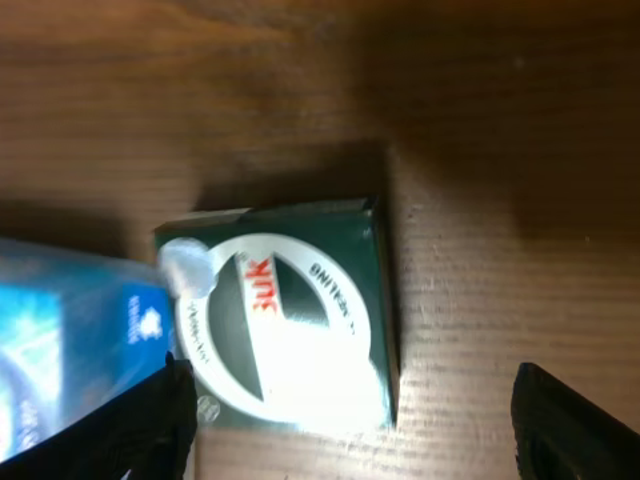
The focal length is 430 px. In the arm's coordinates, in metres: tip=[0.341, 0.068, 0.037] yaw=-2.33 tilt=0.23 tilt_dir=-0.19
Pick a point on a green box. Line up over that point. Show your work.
Green box: pixel (284, 326)
Going straight down, the gripper lands at: (363, 349)
Gap right in the picture ~ -0.022 m
Gap up in the picture ~ 0.006 m
Picture right, in the arm's axes = (cos(yaw), sin(yaw)) = (cos(-2.33), sin(-2.33)) = (-0.688, -0.725)
Picture up, in the arm's axes = (-sin(yaw), cos(yaw)) = (0.725, -0.688)
Move = gap right * picture right + gap up * picture up = -0.022 * (-0.688, -0.725) + 0.006 * (0.725, -0.688) = (0.019, 0.012) m
Goal = tip + move = (0.341, 0.068) + (0.019, 0.012) = (0.360, 0.080) m
Length of the move = sqrt(0.019**2 + 0.012**2) = 0.022 m
Lined up to begin with (within 0.02 m)? 0.022 >= 0.02, so no
